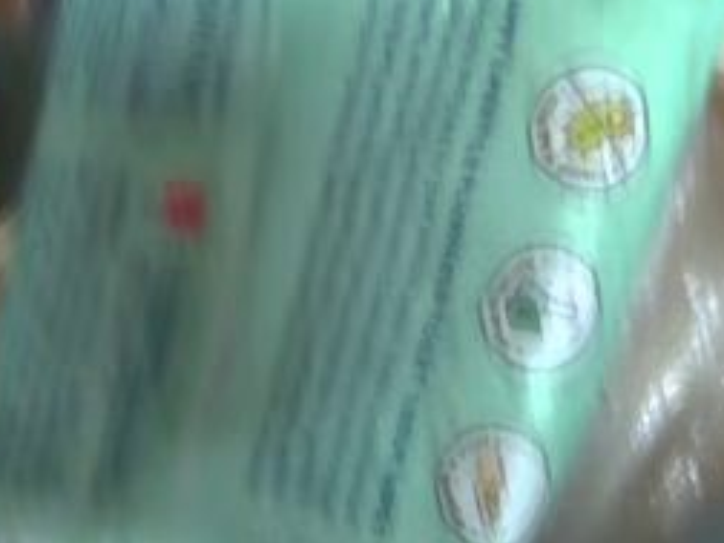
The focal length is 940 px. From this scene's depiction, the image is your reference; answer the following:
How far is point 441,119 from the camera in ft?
0.339

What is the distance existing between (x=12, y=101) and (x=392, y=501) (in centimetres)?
10.4

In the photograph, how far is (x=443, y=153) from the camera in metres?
0.103

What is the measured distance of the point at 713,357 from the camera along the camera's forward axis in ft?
0.426

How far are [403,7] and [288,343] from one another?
39mm

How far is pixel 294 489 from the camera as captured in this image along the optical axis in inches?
4.01

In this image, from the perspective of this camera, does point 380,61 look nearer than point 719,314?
Yes

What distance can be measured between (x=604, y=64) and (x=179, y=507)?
68 millimetres

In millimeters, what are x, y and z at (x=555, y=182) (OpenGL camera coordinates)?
(21, 9, -101)

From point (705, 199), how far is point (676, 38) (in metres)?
0.027

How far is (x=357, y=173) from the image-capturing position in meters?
0.104

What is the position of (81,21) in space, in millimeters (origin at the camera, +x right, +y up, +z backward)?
(-35, 31, -118)

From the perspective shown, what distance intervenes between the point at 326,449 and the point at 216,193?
1.26 inches

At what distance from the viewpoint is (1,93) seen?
158 millimetres

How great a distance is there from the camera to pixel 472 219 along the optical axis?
0.333 ft

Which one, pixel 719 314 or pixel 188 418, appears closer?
pixel 188 418

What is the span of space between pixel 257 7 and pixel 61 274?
0.040 meters

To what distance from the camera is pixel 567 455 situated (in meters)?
0.100

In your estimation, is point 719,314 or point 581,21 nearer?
point 581,21

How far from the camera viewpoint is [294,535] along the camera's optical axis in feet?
0.333

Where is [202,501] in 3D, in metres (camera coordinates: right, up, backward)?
(-0.018, -0.026, -0.104)
